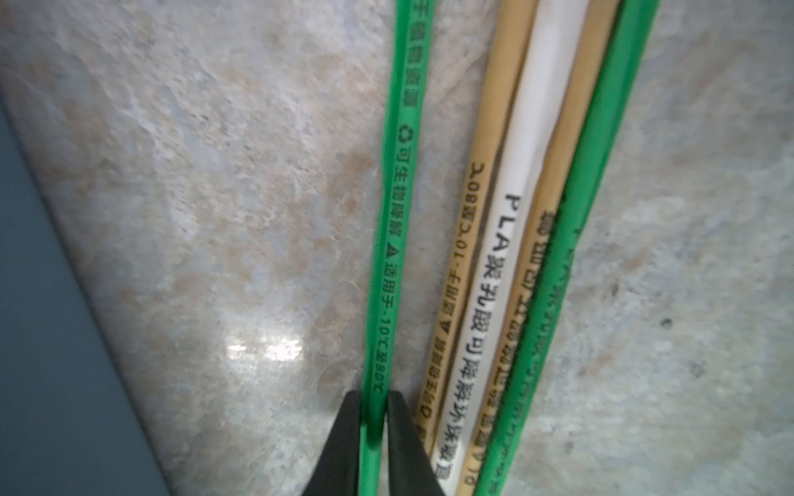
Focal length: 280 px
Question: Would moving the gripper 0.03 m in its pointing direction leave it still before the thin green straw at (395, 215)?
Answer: No

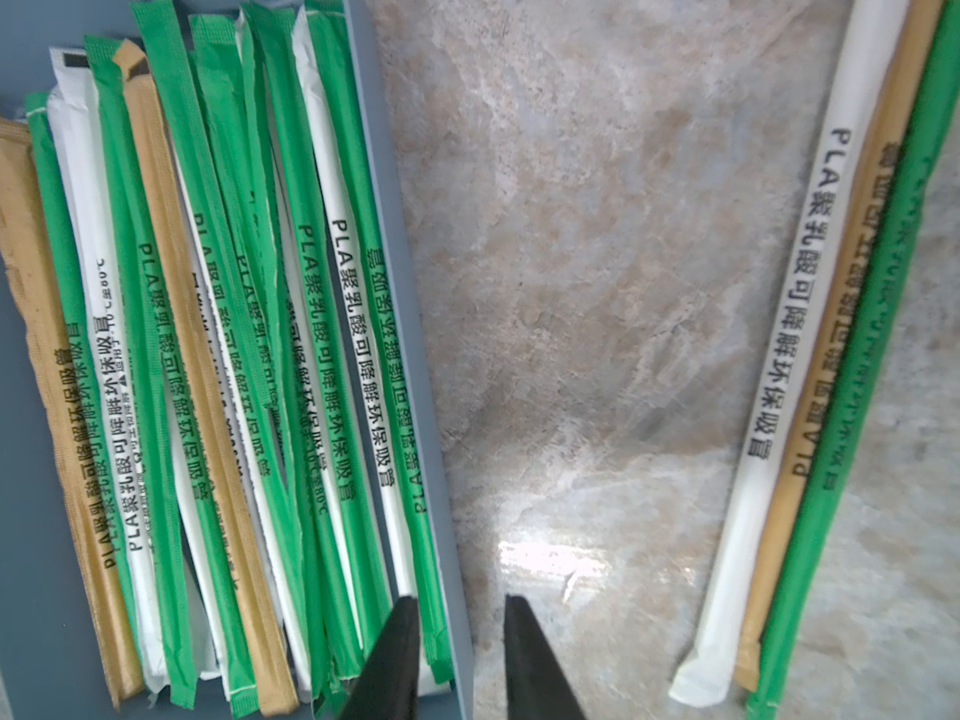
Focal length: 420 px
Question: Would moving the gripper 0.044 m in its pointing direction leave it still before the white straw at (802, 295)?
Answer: Yes

